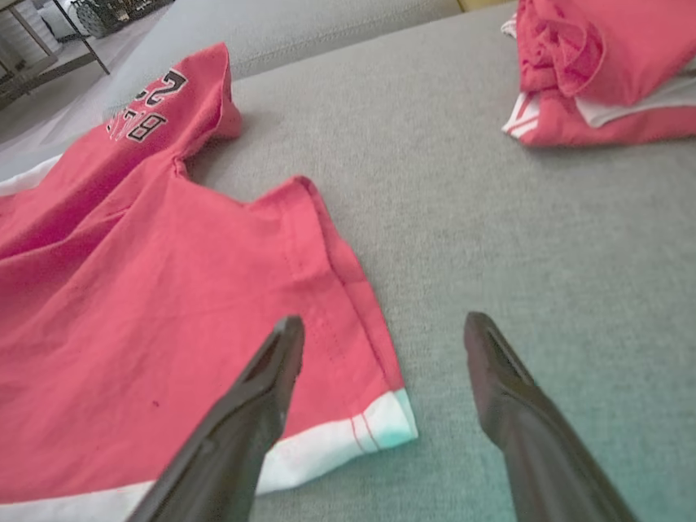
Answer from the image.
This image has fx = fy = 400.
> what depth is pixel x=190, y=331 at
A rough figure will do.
about 0.18 metres
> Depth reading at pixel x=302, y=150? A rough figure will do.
about 0.26 metres
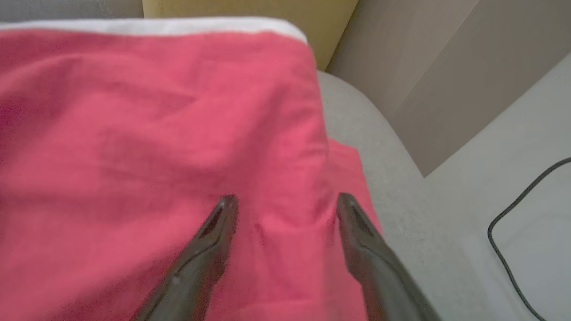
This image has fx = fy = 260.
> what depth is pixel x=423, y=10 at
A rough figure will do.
about 0.33 metres
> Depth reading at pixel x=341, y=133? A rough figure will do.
about 0.28 metres
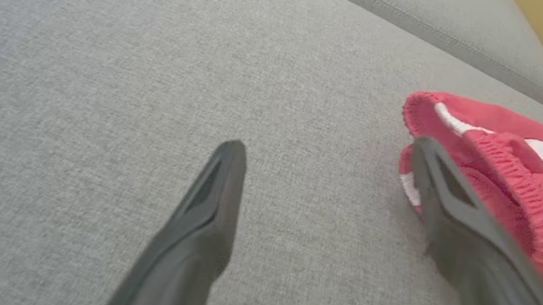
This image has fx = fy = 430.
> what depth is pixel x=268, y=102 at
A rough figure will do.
about 0.26 metres
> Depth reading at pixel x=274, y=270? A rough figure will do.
about 0.19 metres
